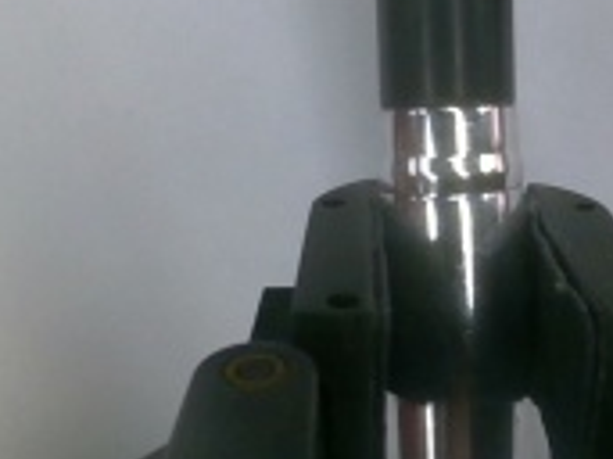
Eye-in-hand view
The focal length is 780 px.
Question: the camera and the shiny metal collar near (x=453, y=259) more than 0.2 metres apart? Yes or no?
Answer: No.

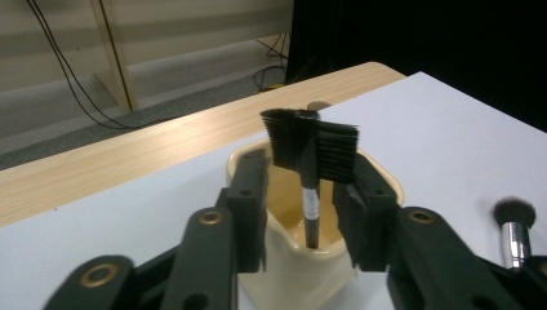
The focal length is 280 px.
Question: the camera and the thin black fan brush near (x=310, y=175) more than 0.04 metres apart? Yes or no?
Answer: Yes.

